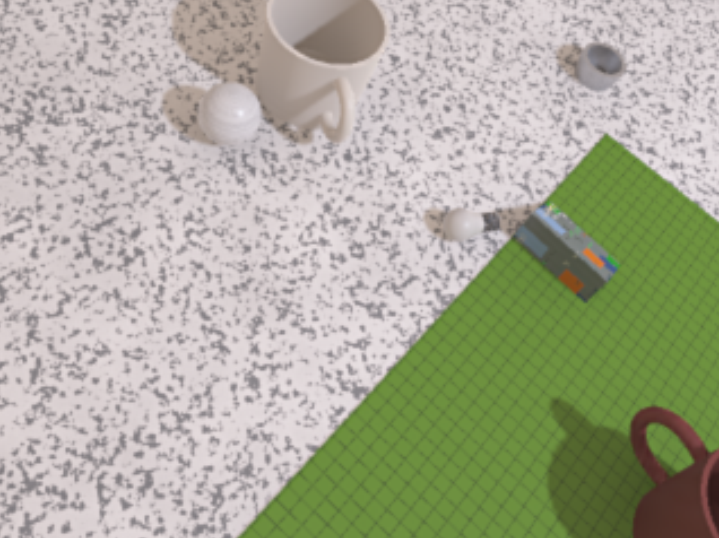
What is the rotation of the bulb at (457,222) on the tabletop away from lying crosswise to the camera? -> about 14 degrees
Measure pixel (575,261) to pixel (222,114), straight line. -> about 25.6 centimetres
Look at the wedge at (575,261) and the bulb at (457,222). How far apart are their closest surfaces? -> about 1.5 centimetres
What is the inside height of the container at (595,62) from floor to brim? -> about 1.9 centimetres
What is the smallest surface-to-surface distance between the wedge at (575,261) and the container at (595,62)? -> about 12.9 centimetres
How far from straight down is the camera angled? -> about 32 degrees
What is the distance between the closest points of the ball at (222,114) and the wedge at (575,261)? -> about 19.4 centimetres
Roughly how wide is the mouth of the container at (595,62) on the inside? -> about 3.1 centimetres
